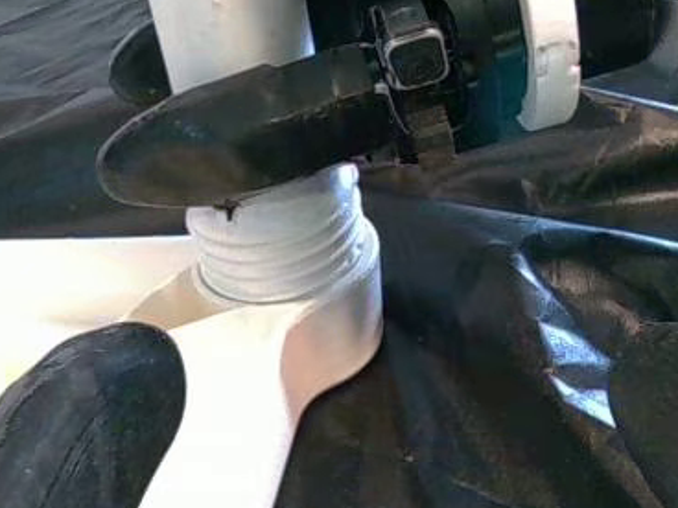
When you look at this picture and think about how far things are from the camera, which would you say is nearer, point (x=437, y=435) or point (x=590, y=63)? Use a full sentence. Looking at point (x=437, y=435) and point (x=590, y=63), what sits nearer the lens is point (x=590, y=63).
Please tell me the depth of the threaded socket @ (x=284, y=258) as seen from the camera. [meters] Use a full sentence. From the viewpoint of this photo, the threaded socket @ (x=284, y=258) is 0.182 m away.
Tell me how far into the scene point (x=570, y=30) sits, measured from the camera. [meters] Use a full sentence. The camera sees point (x=570, y=30) at a depth of 0.143 m.
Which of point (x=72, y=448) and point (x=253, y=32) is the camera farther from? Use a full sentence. From the camera's viewpoint, the farther of point (x=72, y=448) and point (x=253, y=32) is point (x=253, y=32).
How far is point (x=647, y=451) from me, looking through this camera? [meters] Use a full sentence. Judging by eye, point (x=647, y=451) is 0.093 m from the camera.
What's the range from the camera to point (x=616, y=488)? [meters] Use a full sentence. The distance from the camera to point (x=616, y=488) is 0.168 m.
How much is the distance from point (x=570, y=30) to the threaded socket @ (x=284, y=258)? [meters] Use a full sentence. Measured in 3D, the distance from point (x=570, y=30) to the threaded socket @ (x=284, y=258) is 0.082 m.
